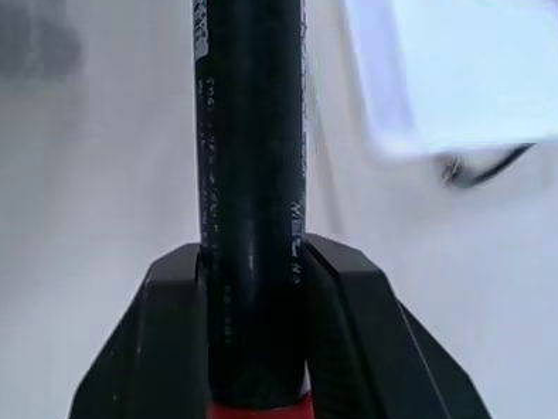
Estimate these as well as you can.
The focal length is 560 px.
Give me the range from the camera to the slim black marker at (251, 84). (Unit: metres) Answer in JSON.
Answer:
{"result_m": 0.087}
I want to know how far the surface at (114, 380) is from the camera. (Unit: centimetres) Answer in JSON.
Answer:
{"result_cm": 6.5}
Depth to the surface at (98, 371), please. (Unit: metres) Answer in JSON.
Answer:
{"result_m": 0.066}
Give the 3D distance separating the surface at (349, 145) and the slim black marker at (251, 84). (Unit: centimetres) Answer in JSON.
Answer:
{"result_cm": 18.8}
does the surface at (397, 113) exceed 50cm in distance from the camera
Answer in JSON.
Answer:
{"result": false}
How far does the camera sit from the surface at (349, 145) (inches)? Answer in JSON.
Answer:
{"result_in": 10.7}
